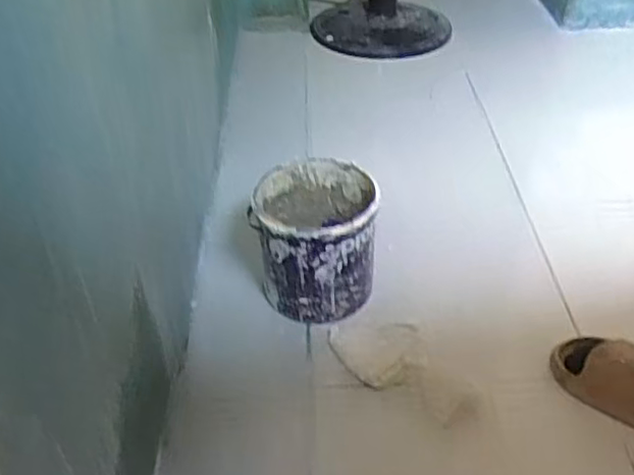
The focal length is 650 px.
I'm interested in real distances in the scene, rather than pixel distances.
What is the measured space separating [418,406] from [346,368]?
0.124 meters

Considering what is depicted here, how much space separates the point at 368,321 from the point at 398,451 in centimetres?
19.3

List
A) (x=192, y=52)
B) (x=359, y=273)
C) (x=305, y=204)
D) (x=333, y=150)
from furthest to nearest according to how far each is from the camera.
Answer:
(x=333, y=150) → (x=192, y=52) → (x=305, y=204) → (x=359, y=273)

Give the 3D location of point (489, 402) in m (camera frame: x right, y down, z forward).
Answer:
(0.230, 0.219, 0.860)

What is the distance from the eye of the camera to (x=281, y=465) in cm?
84.1

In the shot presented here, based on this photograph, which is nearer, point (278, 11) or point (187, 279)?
point (187, 279)

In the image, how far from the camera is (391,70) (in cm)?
168.2

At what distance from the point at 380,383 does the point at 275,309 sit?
208mm

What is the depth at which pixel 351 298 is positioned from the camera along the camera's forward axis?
955 mm

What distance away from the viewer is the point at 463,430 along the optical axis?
840 millimetres

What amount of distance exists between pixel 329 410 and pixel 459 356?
0.640ft

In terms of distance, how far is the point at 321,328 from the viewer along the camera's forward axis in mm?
966

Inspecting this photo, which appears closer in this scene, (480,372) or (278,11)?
(480,372)

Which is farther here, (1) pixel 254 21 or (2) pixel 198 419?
(1) pixel 254 21

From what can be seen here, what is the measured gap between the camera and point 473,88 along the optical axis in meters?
1.750

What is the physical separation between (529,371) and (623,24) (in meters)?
1.280

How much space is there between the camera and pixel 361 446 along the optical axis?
2.780 feet

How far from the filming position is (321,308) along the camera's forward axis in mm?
952

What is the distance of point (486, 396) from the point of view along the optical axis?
2.835ft

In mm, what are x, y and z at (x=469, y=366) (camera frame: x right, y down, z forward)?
(209, 177, 887)

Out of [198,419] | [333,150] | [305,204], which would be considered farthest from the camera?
[333,150]

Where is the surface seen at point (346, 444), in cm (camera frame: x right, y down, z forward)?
(3.8, 27.2, 84.9)

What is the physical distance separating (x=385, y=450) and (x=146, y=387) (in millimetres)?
328
